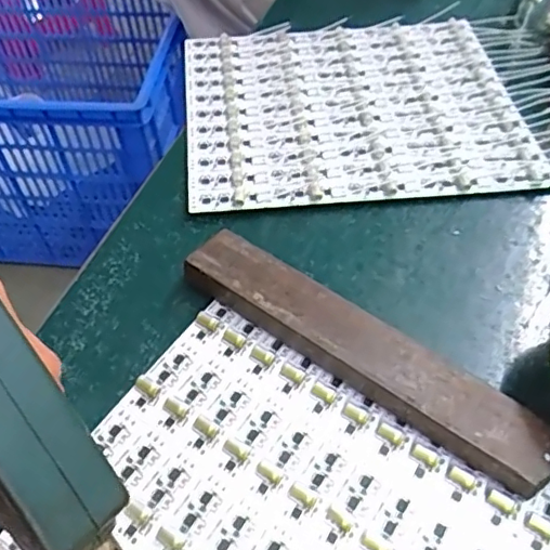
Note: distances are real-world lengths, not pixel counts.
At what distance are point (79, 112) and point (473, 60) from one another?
69.6cm

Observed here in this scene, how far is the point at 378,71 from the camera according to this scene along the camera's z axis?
462 mm

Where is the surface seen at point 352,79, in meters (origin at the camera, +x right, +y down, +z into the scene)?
(0.058, -0.146, 0.454)

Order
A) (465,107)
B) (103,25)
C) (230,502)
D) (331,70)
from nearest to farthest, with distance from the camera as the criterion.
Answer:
1. (230,502)
2. (465,107)
3. (331,70)
4. (103,25)

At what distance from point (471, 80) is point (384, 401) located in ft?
0.874

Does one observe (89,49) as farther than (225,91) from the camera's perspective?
Yes

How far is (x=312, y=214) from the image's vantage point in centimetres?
37.2

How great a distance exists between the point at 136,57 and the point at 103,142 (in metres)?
0.399

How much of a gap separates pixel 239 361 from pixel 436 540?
122 millimetres

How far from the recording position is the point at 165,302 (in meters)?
0.336

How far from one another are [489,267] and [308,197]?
0.377 ft

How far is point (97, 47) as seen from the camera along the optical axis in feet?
4.436

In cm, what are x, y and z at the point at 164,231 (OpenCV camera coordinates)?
(-6.8, -2.7, 37.0)

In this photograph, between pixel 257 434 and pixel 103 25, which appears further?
pixel 103 25

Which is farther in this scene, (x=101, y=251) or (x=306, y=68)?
(x=306, y=68)

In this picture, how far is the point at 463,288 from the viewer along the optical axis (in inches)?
13.29

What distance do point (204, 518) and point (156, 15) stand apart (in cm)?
113.2

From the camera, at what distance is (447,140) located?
397 mm

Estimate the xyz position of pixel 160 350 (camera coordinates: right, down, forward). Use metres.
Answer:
(-0.060, 0.039, 0.317)

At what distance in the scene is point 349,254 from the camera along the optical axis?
352 millimetres

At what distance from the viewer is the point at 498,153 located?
388mm

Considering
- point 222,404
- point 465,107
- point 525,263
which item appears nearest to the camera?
point 222,404

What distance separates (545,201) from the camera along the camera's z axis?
368 millimetres
